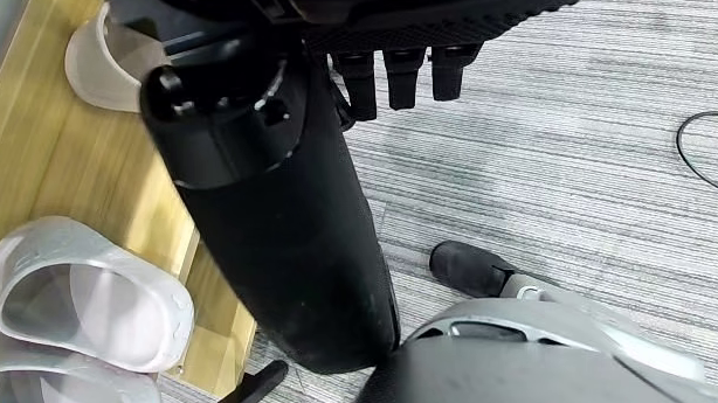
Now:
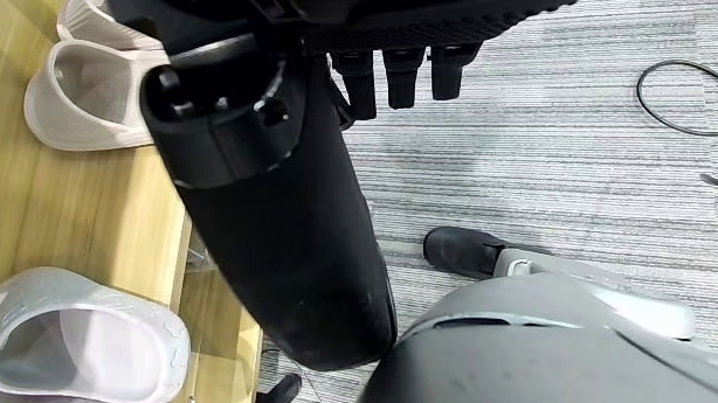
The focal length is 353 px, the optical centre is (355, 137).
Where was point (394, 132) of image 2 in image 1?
[418, 138]
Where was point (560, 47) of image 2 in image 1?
[603, 79]
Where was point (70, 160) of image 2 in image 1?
[102, 117]
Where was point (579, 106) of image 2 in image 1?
[613, 143]
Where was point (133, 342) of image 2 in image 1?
[139, 307]
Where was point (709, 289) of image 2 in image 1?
[716, 350]
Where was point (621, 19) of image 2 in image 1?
[671, 60]
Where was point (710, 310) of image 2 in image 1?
[714, 371]
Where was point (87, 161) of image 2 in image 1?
[118, 121]
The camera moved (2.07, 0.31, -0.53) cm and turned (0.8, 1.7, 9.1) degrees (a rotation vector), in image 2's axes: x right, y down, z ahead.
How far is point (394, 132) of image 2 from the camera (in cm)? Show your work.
Same point in image 1: (418, 138)
Lens distortion: small
With the camera's turn undone = (418, 138) rotated by (-0.8, -1.7, -9.1) degrees = (407, 134)
Disparity in x = 407 - 394 = 13 px
Pixels from centre = 407 - 355 = 52 px
Depth = (focal length * move right - pixels from centre * move ahead) / disparity = (353 * 2.07 - 52 * (-0.53)) / 13 = (730.71 - (-27.56)) / 13 = 758.27 / 13 = 58.3 cm
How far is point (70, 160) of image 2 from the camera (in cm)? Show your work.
Same point in image 1: (102, 117)
Lens distortion: small
With the camera's turn undone = (102, 117) rotated by (-0.8, -1.7, -9.1) degrees = (86, 164)
Disparity in x = 86 - 70 = 16 px
Pixels from centre = 86 - 355 = -269 px
Depth = (focal length * move right - pixels from centre * move ahead) / disparity = (353 * 2.07 - (-269) * (-0.53)) / 16 = (730.71 - 142.57) / 16 = 588.14 / 16 = 36.8 cm
